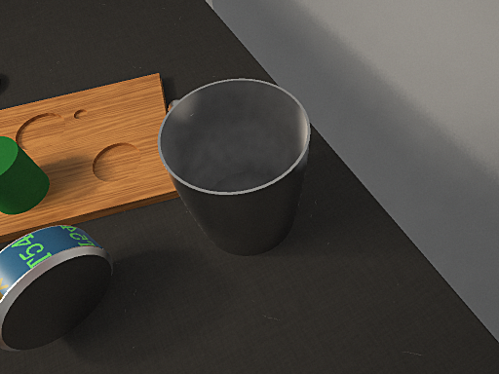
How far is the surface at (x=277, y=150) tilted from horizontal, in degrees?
85
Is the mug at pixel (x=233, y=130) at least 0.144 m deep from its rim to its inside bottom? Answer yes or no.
no
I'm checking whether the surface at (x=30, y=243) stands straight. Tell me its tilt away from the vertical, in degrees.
70
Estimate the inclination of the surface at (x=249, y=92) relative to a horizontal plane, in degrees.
89
